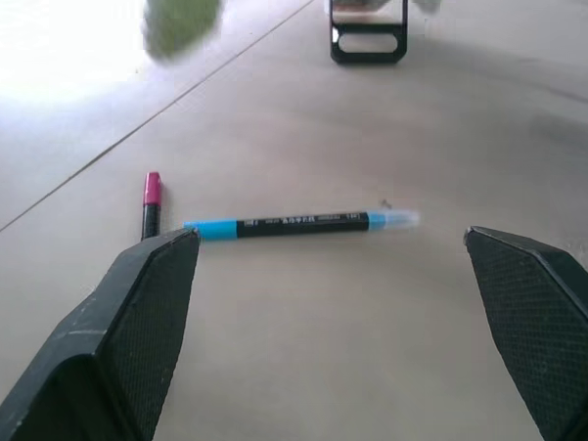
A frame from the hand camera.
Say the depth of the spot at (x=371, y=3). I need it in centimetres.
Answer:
About 37.3 cm from the camera.
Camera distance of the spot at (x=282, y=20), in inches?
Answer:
About 18.3 in.
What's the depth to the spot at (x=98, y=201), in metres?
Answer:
That's 0.254 m.
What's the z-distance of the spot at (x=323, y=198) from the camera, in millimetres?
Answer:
Roughly 254 mm from the viewpoint.
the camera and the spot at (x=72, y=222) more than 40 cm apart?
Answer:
No.
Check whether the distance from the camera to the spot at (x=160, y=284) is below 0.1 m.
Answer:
Yes.
